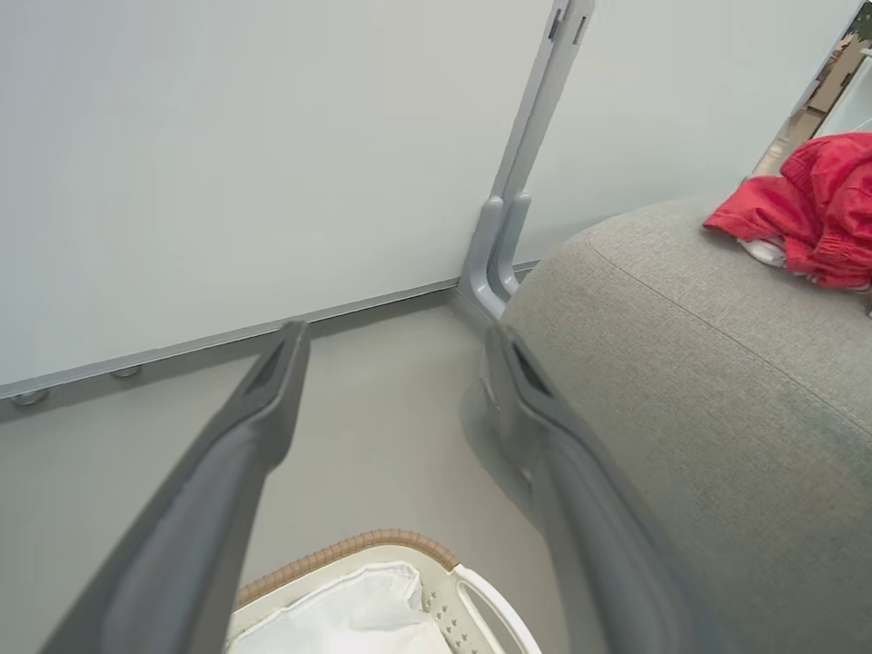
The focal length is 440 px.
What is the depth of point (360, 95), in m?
0.477
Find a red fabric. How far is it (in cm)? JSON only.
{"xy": [861, 207], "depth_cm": 32.6}
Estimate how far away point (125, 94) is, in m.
0.362
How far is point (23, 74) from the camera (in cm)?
31.7
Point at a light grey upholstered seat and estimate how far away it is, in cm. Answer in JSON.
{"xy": [772, 407], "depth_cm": 31.5}
